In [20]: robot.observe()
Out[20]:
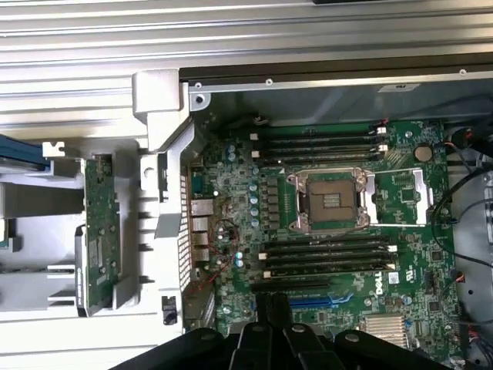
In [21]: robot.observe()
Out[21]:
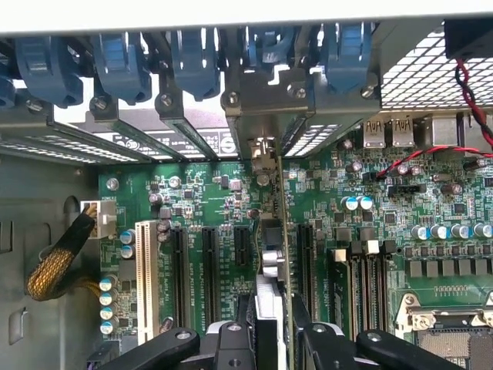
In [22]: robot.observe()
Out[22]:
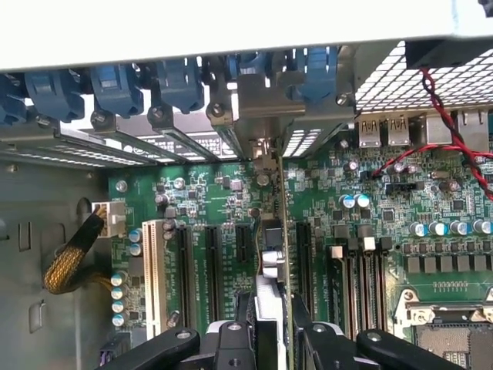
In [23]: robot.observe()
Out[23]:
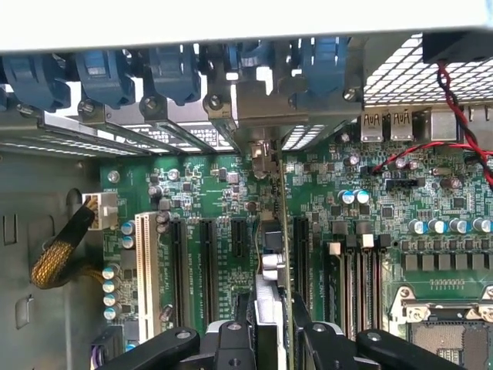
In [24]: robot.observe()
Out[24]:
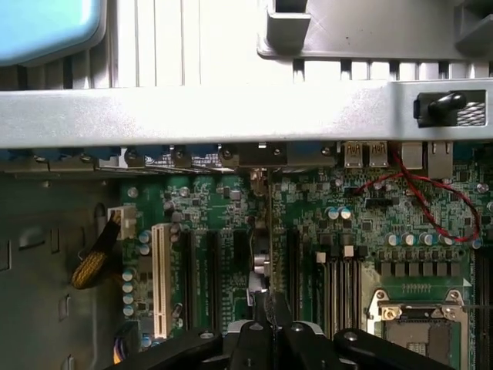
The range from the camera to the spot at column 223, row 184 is 23.9 cm.
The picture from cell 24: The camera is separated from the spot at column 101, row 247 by 18.1 cm.
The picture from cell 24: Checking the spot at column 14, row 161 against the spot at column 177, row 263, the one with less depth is the spot at column 14, row 161.
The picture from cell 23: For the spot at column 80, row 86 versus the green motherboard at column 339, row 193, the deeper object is the green motherboard at column 339, row 193.
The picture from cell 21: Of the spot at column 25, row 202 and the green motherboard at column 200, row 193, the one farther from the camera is the green motherboard at column 200, row 193.
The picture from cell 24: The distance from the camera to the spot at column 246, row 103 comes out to 8.5 cm.
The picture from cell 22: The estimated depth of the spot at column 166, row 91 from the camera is 9.0 cm.
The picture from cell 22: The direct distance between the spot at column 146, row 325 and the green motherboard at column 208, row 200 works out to 9.9 cm.
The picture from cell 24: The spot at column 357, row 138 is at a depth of 8.4 cm.
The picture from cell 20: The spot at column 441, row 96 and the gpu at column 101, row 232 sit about 35.8 cm from each other.
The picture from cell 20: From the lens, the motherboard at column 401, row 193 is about 35.8 cm away.
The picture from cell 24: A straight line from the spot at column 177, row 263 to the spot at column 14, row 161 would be 14.0 cm long.
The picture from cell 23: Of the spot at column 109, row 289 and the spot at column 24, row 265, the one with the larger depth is the spot at column 109, row 289.
